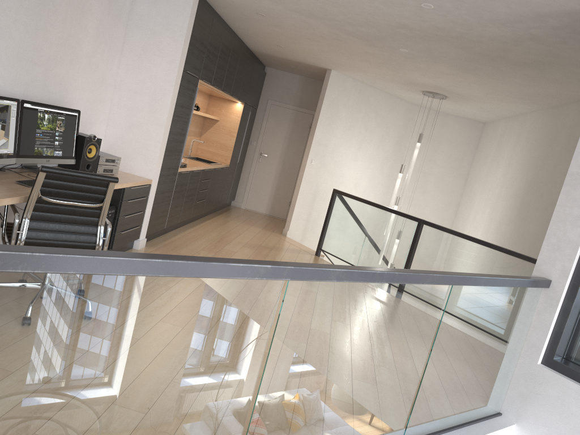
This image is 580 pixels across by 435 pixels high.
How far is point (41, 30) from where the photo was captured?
3.74 meters

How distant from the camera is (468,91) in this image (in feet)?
21.5

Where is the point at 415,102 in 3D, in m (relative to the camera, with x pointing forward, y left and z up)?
(8.87, -2.21, 2.02)

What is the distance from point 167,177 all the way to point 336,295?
408 centimetres

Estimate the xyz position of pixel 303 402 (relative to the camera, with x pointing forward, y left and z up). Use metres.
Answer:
(1.92, -0.05, -0.71)

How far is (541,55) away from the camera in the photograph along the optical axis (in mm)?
4147

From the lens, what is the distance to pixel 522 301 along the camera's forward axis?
9.39 feet

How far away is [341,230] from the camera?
696cm

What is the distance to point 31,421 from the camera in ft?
4.19

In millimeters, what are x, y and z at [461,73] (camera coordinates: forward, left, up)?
(5619, -1923, 1606)

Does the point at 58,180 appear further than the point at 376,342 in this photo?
Yes

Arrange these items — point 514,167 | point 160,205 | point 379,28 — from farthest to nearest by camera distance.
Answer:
point 514,167 > point 160,205 > point 379,28

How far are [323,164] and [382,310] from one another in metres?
6.21

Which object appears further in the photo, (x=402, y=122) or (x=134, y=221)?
(x=402, y=122)

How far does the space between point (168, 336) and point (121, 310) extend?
0.18m

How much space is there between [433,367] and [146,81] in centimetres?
394

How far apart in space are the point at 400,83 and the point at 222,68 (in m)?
2.60

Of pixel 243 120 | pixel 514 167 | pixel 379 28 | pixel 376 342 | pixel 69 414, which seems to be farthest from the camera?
pixel 243 120

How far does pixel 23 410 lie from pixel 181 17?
4.41 metres

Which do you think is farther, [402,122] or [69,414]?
[402,122]

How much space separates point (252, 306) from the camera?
1.62 m

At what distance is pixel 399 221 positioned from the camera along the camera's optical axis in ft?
20.5

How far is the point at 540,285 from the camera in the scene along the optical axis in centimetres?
289
